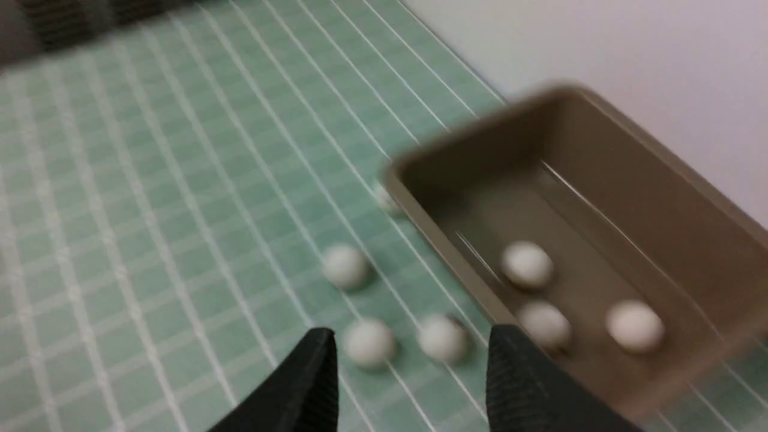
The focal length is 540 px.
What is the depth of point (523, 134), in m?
0.524
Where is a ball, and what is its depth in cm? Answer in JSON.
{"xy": [633, 321], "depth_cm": 44.7}
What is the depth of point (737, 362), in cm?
46.7
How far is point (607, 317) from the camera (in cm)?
47.2
